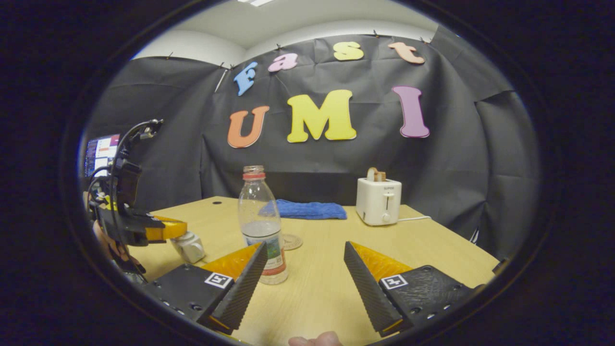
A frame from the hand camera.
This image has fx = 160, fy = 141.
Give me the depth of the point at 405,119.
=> It's about 0.524 m away.
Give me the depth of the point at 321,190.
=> It's about 0.723 m away.
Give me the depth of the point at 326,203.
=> It's about 0.699 m away.
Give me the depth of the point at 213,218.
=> It's about 0.506 m away.
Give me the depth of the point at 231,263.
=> It's about 0.086 m away.
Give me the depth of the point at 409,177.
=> It's about 0.571 m away.
